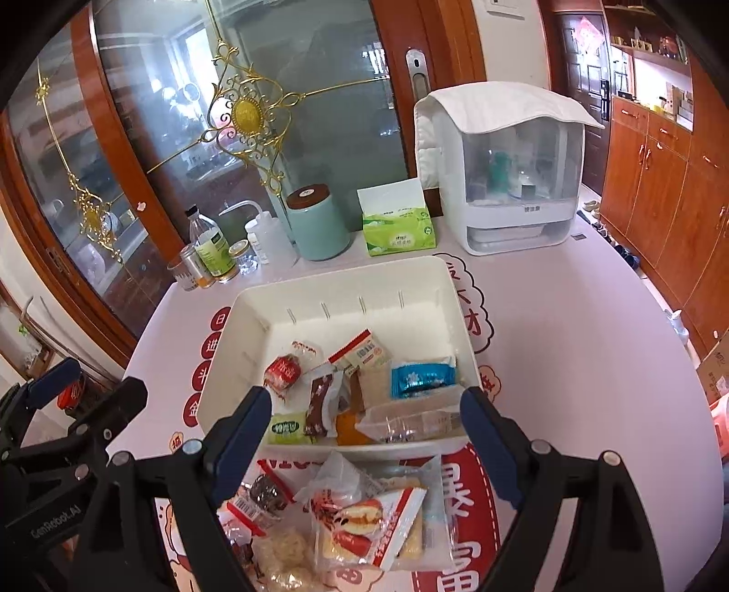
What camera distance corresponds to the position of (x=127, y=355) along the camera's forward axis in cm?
98.2

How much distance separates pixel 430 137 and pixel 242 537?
2.226 feet

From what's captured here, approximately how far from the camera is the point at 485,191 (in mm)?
374

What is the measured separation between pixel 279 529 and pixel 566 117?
676 millimetres

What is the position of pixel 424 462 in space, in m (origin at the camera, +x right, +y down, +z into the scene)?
(0.063, 0.158, 0.262)

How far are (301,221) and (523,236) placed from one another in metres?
0.412

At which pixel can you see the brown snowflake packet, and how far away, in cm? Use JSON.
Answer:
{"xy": [319, 401], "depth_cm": 30.9}

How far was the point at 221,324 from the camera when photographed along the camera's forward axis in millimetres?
502

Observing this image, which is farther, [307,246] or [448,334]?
[307,246]

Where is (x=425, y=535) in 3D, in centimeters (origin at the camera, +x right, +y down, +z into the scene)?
(5.9, 21.7, 20.3)

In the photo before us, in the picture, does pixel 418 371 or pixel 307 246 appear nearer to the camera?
pixel 418 371

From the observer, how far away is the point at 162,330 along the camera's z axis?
0.542 metres

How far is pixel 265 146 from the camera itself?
1.563 ft

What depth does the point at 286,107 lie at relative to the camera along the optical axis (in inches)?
16.64

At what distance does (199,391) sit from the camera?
0.401 metres

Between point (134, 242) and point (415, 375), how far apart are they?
69.30 inches

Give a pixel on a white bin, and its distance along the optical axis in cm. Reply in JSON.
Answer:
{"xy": [451, 292], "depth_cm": 32.2}

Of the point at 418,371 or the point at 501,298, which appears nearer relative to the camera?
the point at 418,371

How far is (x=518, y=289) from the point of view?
0.402 meters
